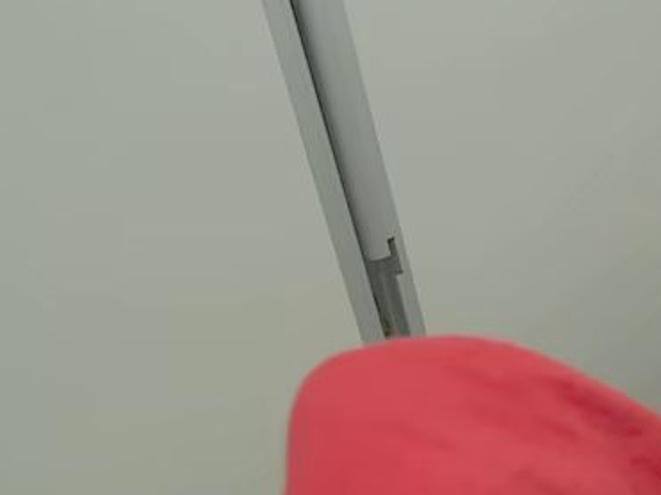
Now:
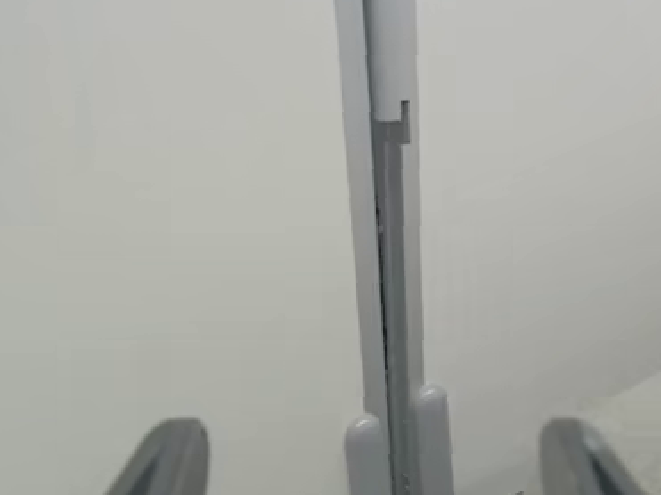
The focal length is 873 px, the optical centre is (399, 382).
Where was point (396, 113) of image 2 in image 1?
[385, 250]
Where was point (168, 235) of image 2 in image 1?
[206, 399]
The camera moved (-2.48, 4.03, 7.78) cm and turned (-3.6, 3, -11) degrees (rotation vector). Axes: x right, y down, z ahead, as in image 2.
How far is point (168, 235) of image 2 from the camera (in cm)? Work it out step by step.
In image 1: (206, 399)
Lens distortion: small
Corrected for the turn = (206, 399) rotated by (3.6, -3, 11) degrees = (163, 302)
Disparity in y = 302 − 235 = 67 px
Pixels from centre = 302 − 382 = -80 px
Depth = (focal length × move down − pixels from centre × move ahead) / disparity = (873 × 4.03 − (-80) × 7.78) / 67 = (3518.19 − (-622.4)) / 67 = 4140.59 / 67 = 61.8 cm
